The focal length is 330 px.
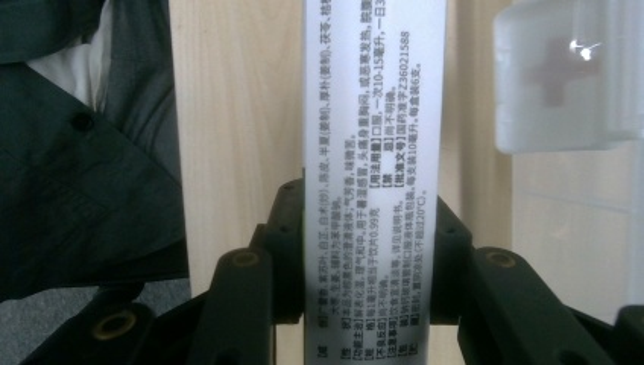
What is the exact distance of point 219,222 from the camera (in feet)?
0.710

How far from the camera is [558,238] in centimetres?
22.7

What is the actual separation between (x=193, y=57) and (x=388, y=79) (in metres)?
0.176

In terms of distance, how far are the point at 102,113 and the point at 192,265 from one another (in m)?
0.167

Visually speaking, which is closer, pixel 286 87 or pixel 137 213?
pixel 286 87

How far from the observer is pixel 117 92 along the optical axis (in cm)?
28.4

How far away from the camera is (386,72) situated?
2.58 inches

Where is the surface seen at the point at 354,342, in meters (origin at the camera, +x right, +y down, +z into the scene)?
(0.007, 0.036, 0.074)

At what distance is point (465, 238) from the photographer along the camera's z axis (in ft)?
0.252

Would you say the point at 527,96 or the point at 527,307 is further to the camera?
the point at 527,96

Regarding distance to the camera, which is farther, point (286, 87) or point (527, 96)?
point (286, 87)

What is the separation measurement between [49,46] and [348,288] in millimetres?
303

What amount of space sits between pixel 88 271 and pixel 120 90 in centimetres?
18.6

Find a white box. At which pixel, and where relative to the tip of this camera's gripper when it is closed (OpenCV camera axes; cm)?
(368, 114), offset (0.1, -2.0, -4.5)

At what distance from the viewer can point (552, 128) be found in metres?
0.146

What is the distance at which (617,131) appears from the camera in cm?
12.7

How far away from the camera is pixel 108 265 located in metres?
0.335

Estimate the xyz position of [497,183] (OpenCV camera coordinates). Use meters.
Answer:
(0.118, 0.001, 0.221)
